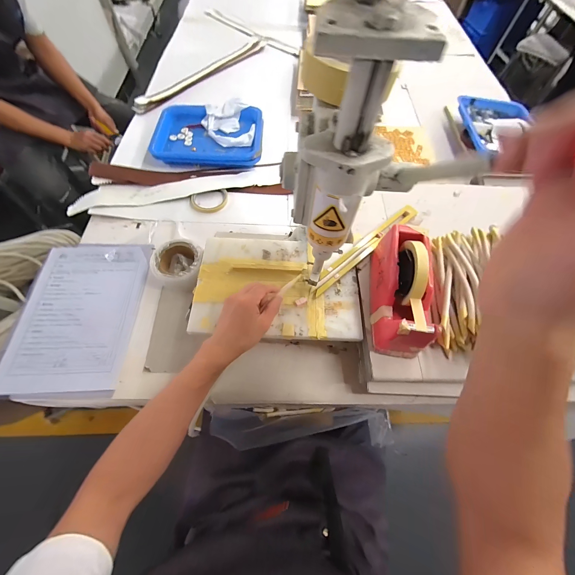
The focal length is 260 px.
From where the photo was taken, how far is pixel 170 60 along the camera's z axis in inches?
35.86

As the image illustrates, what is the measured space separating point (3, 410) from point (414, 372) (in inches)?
41.13

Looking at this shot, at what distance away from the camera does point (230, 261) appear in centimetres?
49.2

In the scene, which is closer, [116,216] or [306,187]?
[306,187]

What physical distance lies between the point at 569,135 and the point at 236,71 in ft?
3.450

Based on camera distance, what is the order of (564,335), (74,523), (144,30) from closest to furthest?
1. (564,335)
2. (74,523)
3. (144,30)

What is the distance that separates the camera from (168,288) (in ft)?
1.715

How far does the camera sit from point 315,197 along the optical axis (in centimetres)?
28.7

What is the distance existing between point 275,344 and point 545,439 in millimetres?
365

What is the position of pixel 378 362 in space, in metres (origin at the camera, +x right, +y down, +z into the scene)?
(0.149, 0.122, 0.421)

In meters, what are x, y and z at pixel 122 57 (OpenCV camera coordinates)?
(-1.074, -1.497, 1.676)

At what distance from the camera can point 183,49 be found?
98.1cm

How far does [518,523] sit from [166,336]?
0.505 metres

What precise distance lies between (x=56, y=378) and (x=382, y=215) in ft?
2.240

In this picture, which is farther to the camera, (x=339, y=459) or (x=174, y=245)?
(x=339, y=459)

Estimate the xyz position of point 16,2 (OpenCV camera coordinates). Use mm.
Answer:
(-843, -888, 801)

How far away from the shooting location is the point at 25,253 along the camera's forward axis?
2.327ft

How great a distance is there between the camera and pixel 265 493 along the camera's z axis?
507 millimetres

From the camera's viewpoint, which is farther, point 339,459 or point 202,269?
point 339,459

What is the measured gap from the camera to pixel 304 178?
10.88 inches

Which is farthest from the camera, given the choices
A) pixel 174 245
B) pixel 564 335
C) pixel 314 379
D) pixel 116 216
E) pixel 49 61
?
pixel 49 61

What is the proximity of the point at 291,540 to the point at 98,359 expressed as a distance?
1.442 feet

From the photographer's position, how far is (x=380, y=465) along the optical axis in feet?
1.968
